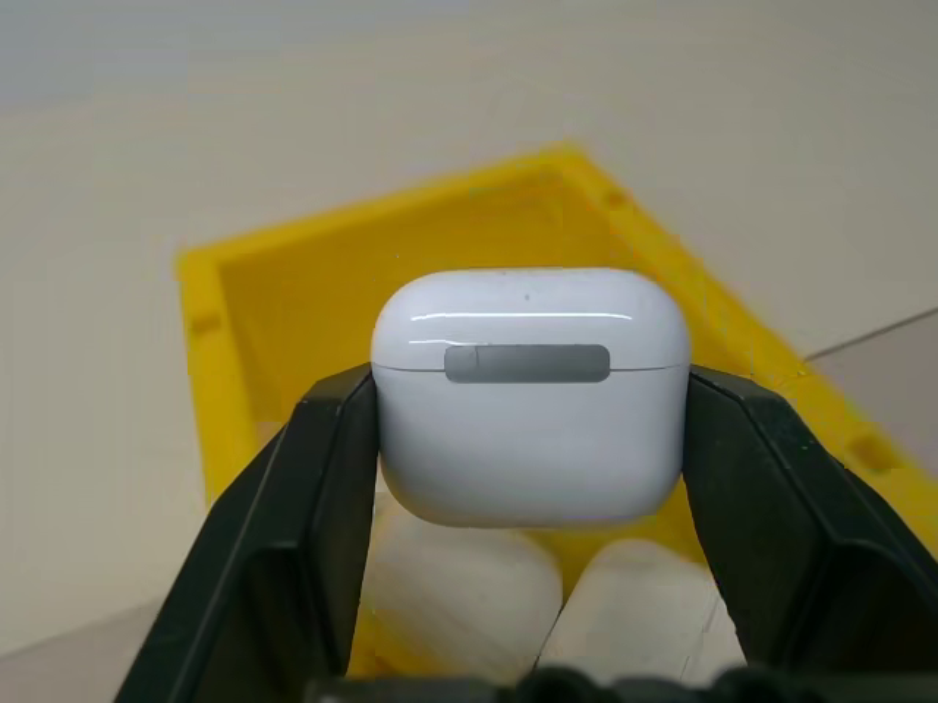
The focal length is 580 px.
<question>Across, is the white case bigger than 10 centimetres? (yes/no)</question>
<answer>No</answer>
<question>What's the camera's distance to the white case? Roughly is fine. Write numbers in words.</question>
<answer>Eight centimetres</answer>
